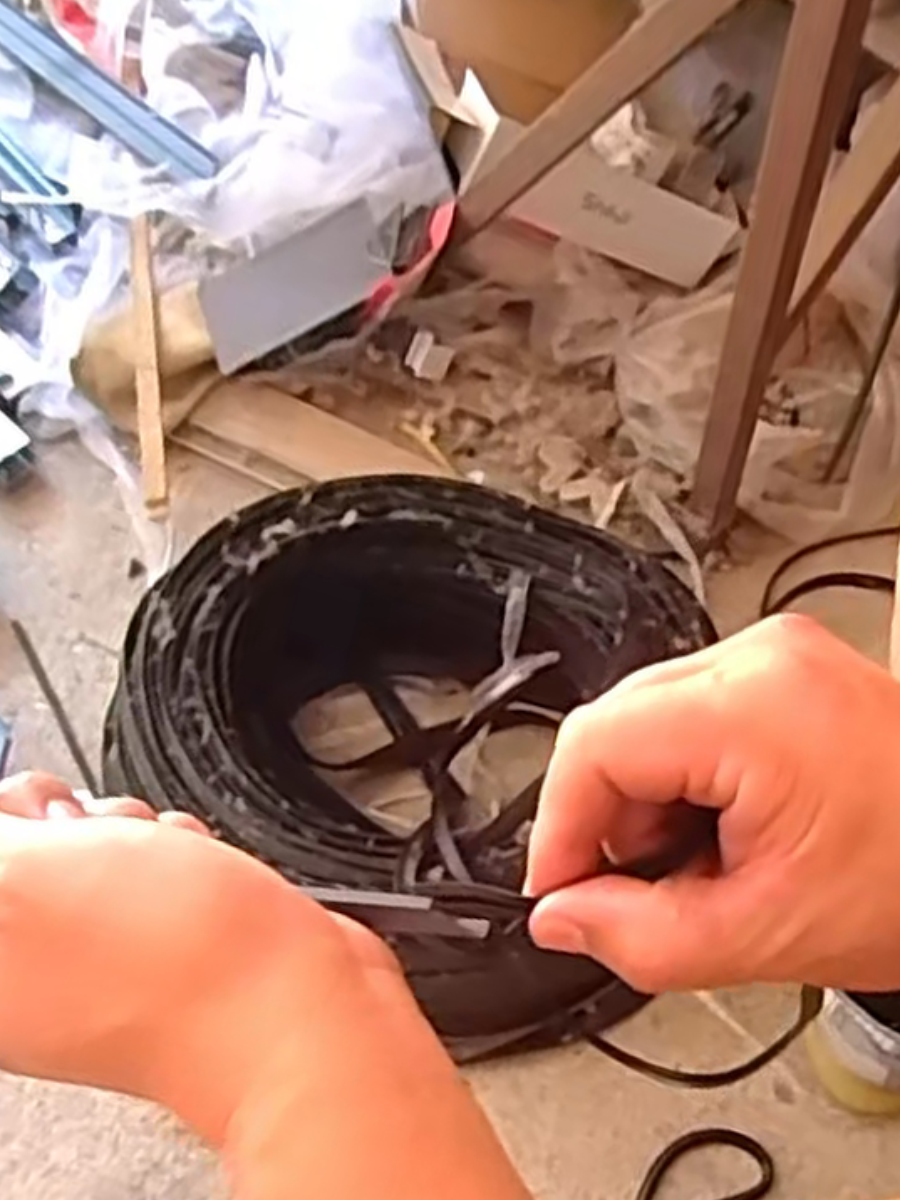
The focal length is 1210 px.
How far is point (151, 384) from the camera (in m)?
0.987
